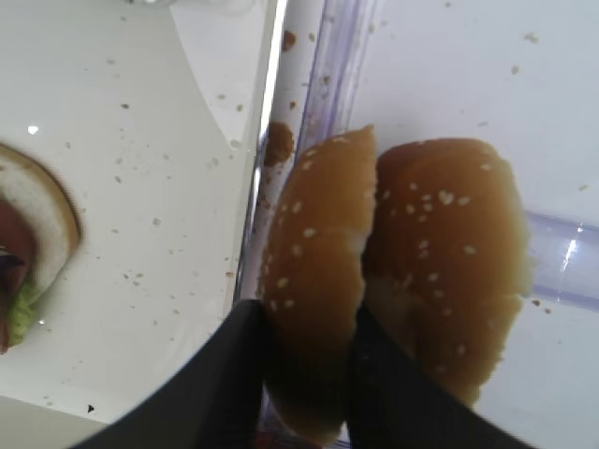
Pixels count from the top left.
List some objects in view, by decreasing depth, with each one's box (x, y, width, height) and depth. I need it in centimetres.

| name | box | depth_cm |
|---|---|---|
| sandwich with lettuce | [0, 145, 80, 209] | 19.7 |
| white tray | [0, 0, 274, 447] | 19.3 |
| clear plastic container | [297, 0, 302, 449] | 16.5 |

